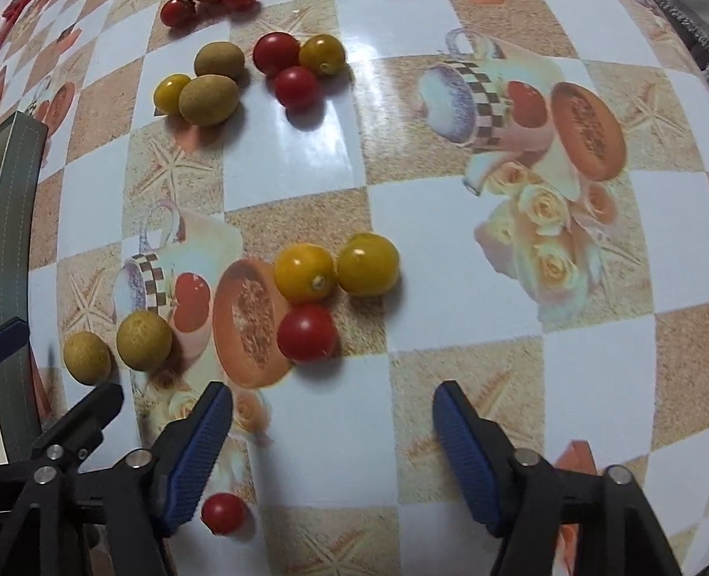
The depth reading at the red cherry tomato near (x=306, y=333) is 4.6 in.
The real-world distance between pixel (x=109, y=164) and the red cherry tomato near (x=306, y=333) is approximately 6.1 in.
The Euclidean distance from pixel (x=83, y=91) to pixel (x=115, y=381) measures 8.1 in.
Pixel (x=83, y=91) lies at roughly 6.6 in from the camera.
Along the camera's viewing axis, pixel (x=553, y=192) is 4.9 in out.
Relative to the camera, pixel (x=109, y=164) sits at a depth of 6.1 in.
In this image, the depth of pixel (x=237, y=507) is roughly 4.9 in.
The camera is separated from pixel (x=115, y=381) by 5.7 in.
